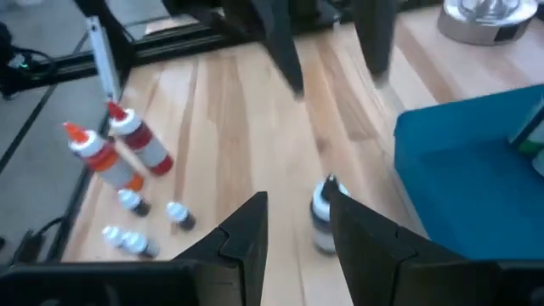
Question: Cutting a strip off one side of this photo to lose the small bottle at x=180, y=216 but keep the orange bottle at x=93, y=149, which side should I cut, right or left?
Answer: right

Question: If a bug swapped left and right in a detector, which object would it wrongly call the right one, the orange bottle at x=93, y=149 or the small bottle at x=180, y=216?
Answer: the orange bottle

